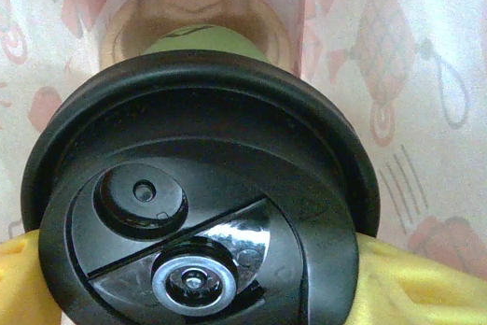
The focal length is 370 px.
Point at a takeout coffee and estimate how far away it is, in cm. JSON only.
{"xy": [198, 180], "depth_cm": 7.2}
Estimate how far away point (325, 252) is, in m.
0.07
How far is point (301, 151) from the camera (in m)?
0.07
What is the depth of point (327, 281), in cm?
7.5
